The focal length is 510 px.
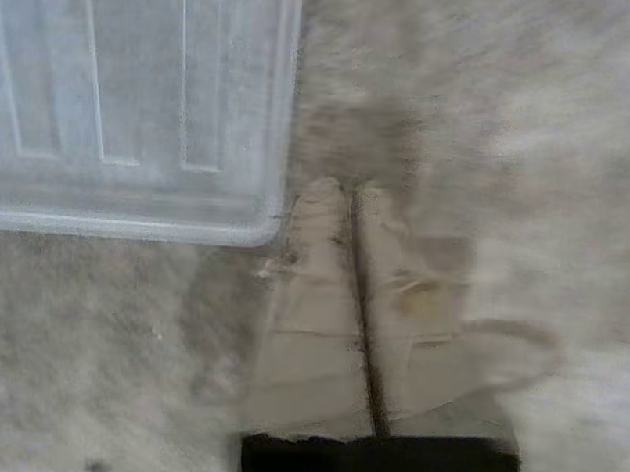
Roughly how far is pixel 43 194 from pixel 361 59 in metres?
0.151

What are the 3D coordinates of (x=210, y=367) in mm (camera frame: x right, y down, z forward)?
(-58, 72, 275)

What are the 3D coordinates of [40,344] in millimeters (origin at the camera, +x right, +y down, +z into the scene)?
(-145, 57, 262)

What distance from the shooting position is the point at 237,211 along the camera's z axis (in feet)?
0.753

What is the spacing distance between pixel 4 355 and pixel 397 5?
260 millimetres

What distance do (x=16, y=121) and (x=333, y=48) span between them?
0.441 feet

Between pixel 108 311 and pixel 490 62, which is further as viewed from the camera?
pixel 108 311

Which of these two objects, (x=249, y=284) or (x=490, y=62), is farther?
(x=249, y=284)

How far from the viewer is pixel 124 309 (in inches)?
10.00

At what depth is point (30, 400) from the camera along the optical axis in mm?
282

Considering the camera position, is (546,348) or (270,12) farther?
(546,348)

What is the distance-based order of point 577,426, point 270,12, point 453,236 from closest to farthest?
point 270,12 < point 453,236 < point 577,426

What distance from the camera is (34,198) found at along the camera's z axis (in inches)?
8.71

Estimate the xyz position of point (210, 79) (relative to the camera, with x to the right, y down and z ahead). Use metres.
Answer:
(-0.042, -0.063, 0.201)

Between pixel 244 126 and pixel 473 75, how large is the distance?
0.096 metres

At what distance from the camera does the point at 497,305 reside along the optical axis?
26.3 cm

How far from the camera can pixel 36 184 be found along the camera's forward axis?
0.716ft

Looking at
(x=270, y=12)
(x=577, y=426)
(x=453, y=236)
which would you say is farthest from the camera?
(x=577, y=426)

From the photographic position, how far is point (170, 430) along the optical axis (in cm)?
29.9

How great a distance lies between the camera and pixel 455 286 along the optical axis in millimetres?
255

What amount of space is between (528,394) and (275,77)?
0.231 meters

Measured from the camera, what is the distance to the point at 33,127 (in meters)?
0.206

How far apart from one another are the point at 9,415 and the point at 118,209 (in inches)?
6.21
